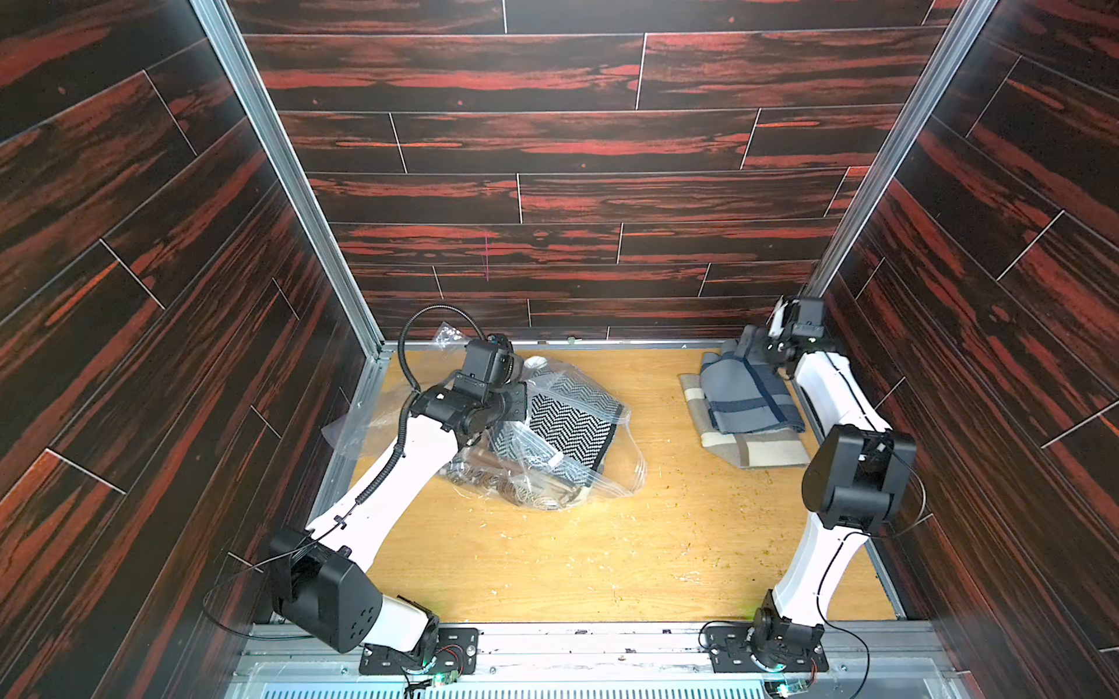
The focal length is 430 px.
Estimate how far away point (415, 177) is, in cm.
86.9
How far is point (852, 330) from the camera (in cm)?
96.9
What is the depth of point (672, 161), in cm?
84.0
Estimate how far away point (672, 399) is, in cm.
110.8
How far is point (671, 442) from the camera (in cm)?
103.0
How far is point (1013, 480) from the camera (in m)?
0.625
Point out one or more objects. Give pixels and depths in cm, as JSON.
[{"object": "beige striped scarf", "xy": [778, 447], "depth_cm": 96.6}, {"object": "black white herringbone scarf", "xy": [569, 427], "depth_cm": 89.7}, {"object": "clear plastic vacuum bag", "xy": [575, 444], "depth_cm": 88.0}]
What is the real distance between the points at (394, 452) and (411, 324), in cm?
25.9
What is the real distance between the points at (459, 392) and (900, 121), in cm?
94.9
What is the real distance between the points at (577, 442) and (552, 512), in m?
0.167
